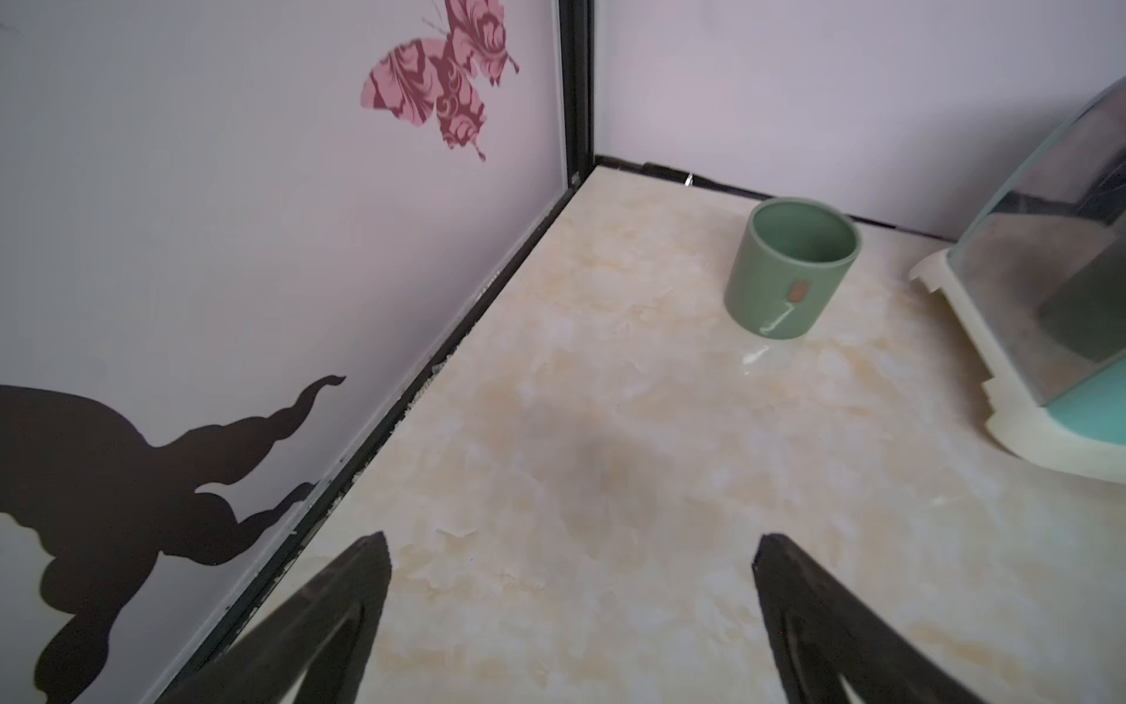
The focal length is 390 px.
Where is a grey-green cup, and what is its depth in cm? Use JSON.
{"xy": [768, 309], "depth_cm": 31.4}
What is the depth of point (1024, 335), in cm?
25.6
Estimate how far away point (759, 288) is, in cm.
30.8
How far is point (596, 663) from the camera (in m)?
0.212
